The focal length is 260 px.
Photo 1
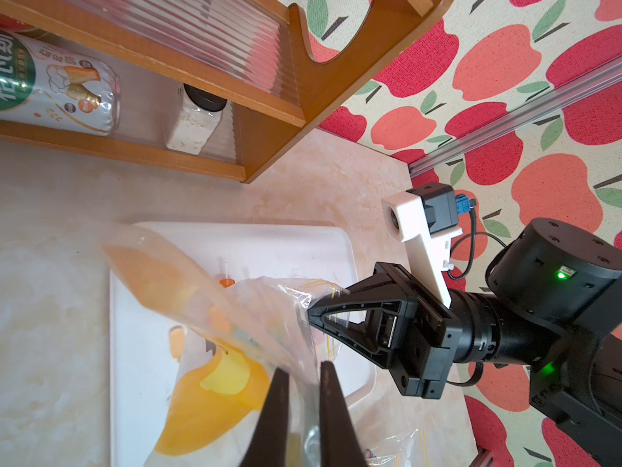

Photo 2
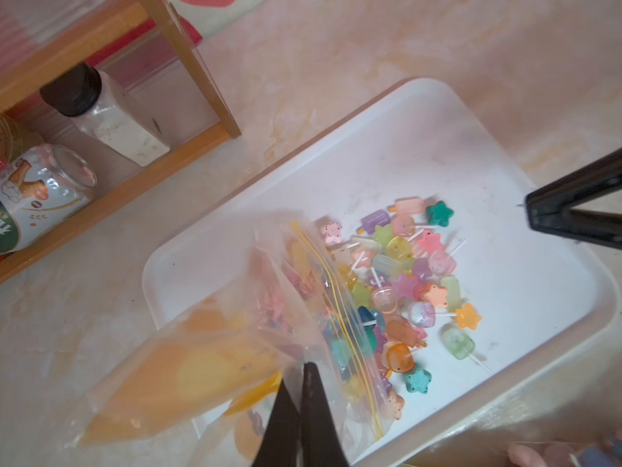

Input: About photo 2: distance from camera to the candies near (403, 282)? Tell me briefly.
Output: Estimated at 257 mm.
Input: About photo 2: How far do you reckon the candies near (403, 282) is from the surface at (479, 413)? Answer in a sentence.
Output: I'd say 117 mm.
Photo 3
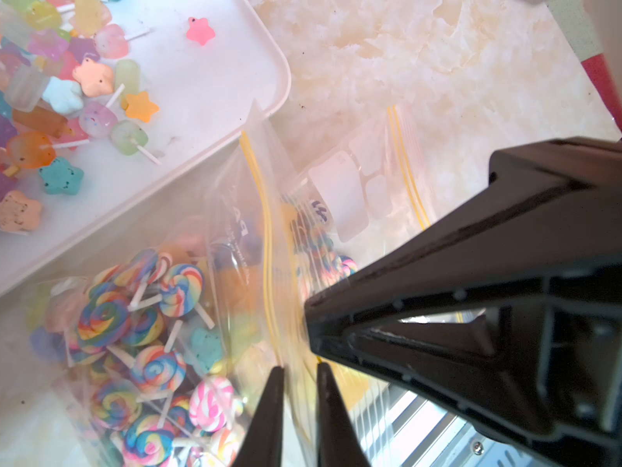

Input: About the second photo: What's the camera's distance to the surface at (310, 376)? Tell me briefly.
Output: Roughly 86 mm from the viewpoint.
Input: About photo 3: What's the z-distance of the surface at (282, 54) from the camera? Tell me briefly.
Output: Depth: 211 mm.
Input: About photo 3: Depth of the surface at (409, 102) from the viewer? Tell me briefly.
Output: Depth: 258 mm.
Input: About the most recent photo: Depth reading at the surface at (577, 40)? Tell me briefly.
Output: 353 mm, roughly.
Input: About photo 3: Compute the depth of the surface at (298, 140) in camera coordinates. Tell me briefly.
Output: Around 221 mm.
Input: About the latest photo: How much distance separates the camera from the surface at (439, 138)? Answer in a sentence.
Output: I'd say 264 mm.
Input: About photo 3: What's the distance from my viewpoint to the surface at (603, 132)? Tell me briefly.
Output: Around 334 mm.
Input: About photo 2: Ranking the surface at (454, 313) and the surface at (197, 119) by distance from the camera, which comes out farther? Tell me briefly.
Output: the surface at (197, 119)
